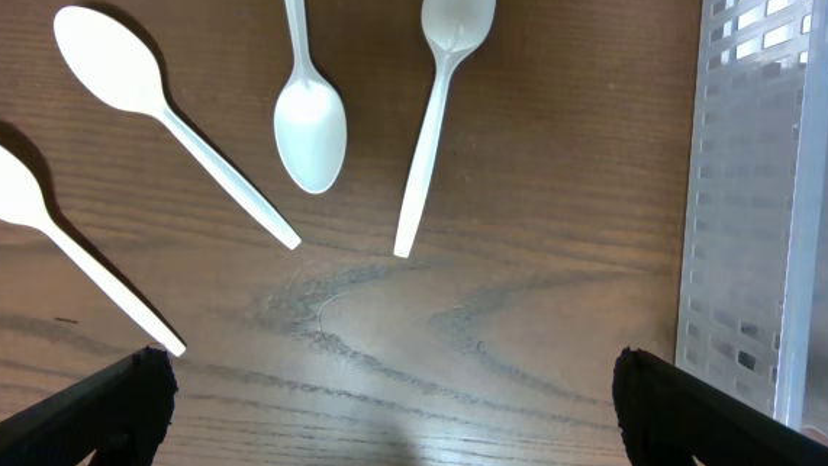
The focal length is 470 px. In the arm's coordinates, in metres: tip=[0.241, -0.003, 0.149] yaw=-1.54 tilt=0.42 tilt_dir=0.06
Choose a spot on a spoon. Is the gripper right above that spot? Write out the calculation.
Spoon: at (109, 57)
Spot straight below the gripper: (390, 260)
Gap right in the picture: about -0.148 m
Gap up in the picture: about 0.106 m
Picture right, in the arm's axes = (cos(yaw), sin(yaw)) = (cos(-1.54), sin(-1.54)) = (0.031, -1.000)
Picture up, in the arm's axes = (-sin(yaw), cos(yaw)) = (1.000, 0.031)
Move = gap right * picture right + gap up * picture up = -0.148 * (0.031, -1.000) + 0.106 * (1.000, 0.031) = (0.101, 0.151) m
Target = tip + move = (0.241, -0.003) + (0.101, 0.151) = (0.342, 0.148) m
Distance to move = sqrt(0.101^2 + 0.151^2) = 0.182 m
Lined up (within 0.02 m)? 0.182 >= 0.02, so no
